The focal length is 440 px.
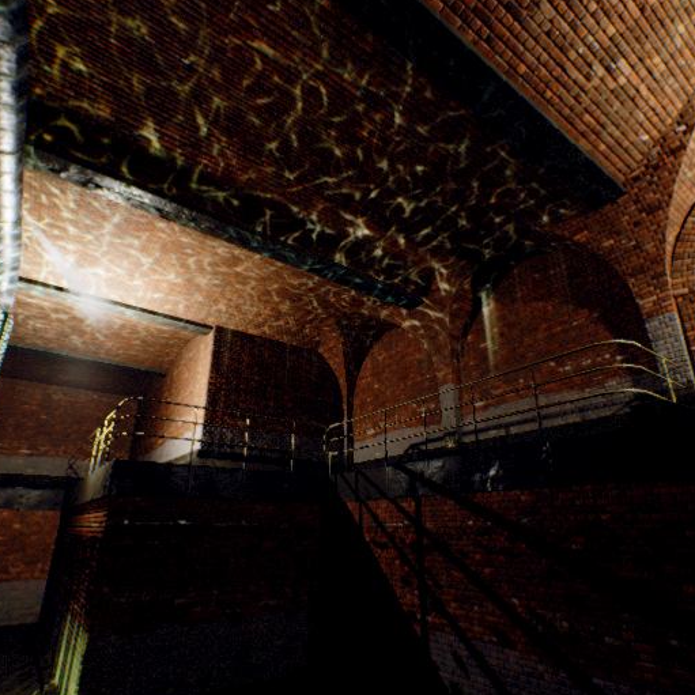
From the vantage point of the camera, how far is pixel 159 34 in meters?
5.85

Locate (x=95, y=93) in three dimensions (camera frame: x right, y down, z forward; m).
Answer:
(-3.68, -3.71, 6.54)

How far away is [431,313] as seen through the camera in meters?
11.6

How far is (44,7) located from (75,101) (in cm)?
121

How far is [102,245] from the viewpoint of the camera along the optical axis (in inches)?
397

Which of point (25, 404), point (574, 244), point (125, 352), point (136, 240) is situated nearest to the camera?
point (574, 244)

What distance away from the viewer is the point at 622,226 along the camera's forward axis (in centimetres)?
808

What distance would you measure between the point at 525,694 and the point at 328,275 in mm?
8461

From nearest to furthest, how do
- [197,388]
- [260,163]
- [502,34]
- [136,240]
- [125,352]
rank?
1. [502,34]
2. [260,163]
3. [136,240]
4. [197,388]
5. [125,352]

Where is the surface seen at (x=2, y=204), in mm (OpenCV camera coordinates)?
(-6069, -2497, 7801)

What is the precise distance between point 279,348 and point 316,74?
358 inches

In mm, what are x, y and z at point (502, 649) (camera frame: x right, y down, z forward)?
(2372, 4615, 6465)

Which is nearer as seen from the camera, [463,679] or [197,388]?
[463,679]

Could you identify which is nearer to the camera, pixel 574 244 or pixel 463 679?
pixel 463 679

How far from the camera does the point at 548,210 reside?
859 centimetres

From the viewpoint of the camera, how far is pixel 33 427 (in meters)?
17.9

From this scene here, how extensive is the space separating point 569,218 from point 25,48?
8.89 metres

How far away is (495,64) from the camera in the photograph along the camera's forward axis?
5.84 metres

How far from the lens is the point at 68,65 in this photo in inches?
244

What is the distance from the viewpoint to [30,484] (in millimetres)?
16825

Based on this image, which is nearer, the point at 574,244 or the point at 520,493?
the point at 520,493

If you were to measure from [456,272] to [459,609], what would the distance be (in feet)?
23.6

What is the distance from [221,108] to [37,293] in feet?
25.2
